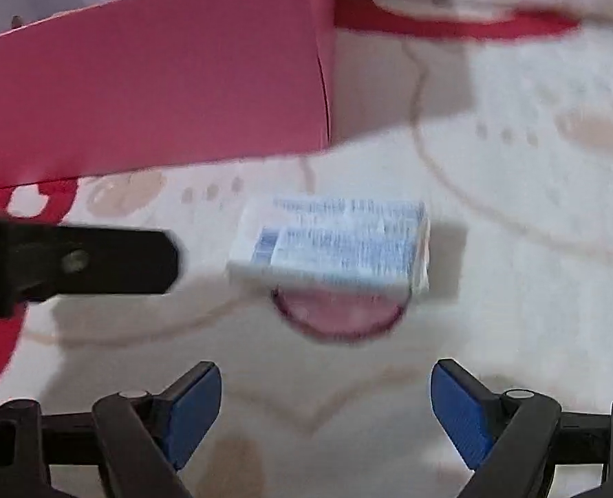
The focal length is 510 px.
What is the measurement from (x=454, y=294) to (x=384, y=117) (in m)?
0.118

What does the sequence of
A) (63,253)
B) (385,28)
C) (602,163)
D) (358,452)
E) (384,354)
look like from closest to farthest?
(63,253)
(358,452)
(384,354)
(602,163)
(385,28)

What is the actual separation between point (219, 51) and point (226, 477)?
0.179 metres

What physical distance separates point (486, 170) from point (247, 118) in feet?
0.400

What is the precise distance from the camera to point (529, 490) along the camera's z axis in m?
0.062

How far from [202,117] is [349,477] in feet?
0.606

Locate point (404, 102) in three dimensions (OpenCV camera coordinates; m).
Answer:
(0.055, -0.083, 0.280)

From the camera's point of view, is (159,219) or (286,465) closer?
(286,465)

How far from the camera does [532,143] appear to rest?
0.246 m

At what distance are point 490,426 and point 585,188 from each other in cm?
17.4

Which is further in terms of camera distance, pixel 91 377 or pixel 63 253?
pixel 91 377

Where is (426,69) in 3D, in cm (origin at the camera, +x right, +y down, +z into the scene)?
(7.3, -11.0, 29.5)

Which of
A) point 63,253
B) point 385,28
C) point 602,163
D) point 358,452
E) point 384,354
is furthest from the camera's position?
point 385,28

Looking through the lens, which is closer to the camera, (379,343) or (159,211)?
(379,343)

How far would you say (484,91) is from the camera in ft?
0.905

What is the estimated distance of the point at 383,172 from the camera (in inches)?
9.91

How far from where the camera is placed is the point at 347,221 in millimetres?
211

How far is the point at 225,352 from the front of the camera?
206 mm

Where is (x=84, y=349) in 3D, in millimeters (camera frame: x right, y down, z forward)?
(-102, 46, 217)

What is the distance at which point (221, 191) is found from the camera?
0.871 feet

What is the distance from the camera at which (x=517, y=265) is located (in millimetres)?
205

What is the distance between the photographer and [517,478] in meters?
0.065
